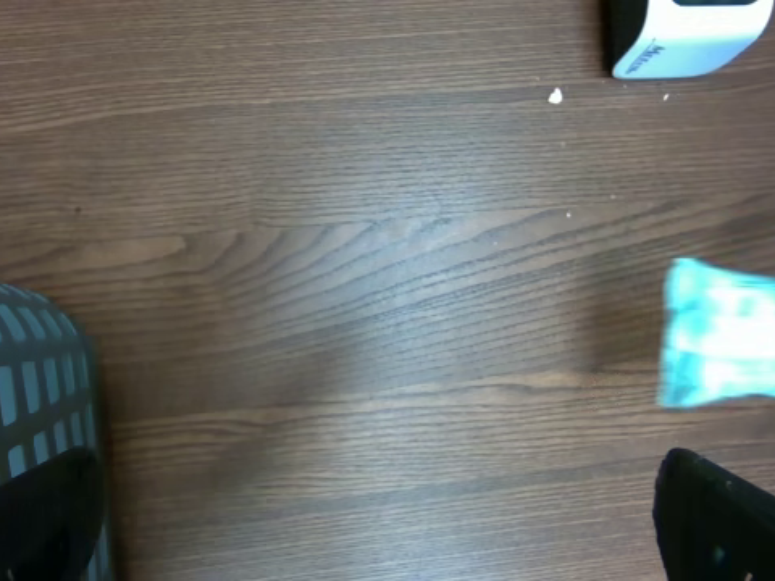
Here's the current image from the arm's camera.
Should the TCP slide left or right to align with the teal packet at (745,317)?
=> right
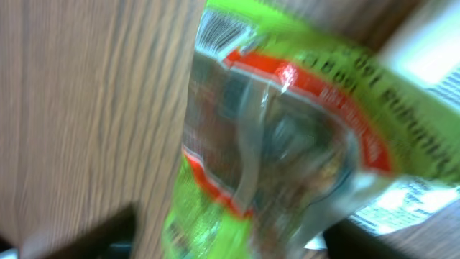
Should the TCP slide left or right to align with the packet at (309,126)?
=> right
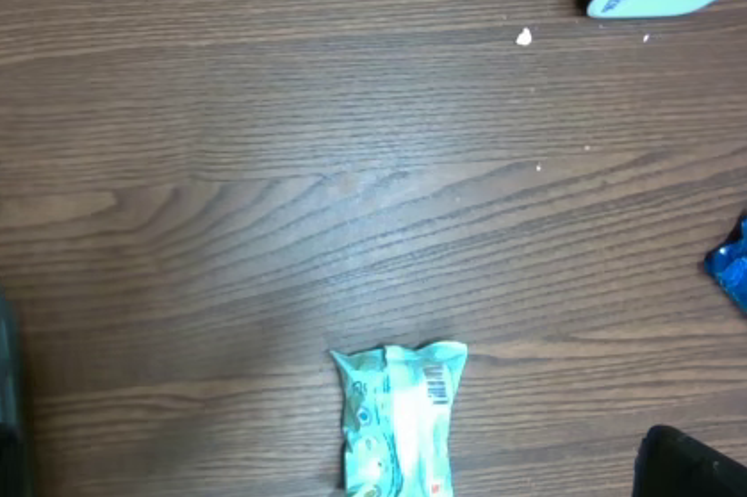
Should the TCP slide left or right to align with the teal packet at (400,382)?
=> right
